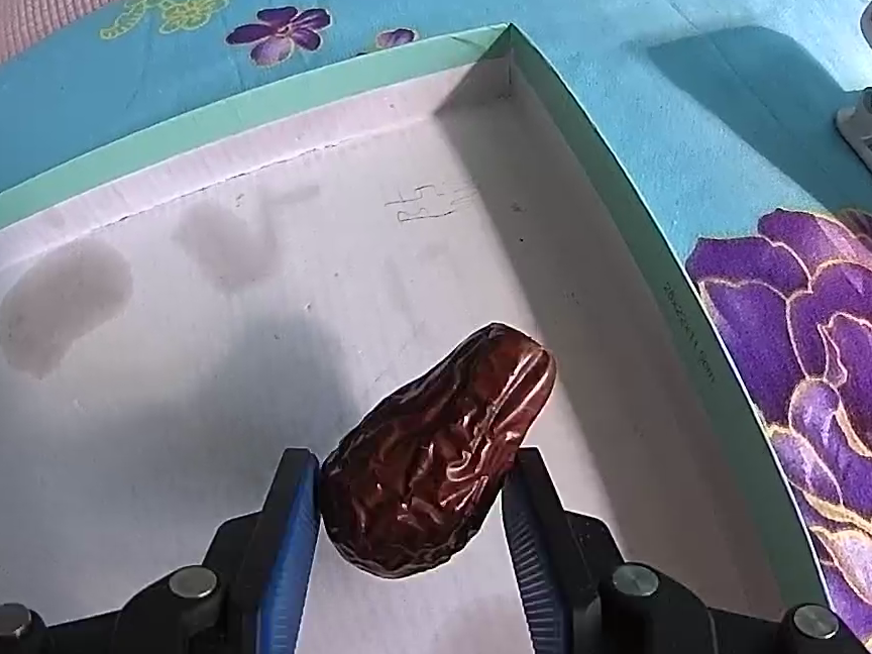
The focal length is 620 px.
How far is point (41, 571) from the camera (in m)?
0.146
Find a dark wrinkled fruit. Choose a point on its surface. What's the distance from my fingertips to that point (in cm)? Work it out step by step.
Where the fingertips would meet: pixel (410, 478), depth ≈ 12.9 cm
Dark wrinkled fruit: pixel (410, 485), depth ≈ 10.3 cm
Ahead = object depth − fingertip depth = 10.3 − 12.9 = -2.6 cm
Right of the fingertips ≈ 0.0 cm
Down from the fingertips ≈ -0.6 cm
Straight-line distance = √(ahead² + right² + down²) = √((-2.6)² + 0.0² + (-0.6)²) = 2.7 cm
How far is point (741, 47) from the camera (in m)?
0.207
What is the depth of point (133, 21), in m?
0.280
